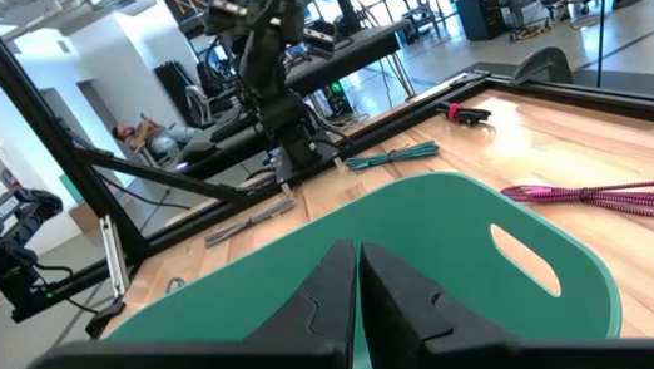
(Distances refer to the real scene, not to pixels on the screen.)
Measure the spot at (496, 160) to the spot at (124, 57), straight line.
6.133 m
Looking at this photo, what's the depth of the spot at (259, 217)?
0.675 m
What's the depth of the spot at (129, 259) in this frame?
0.749 m
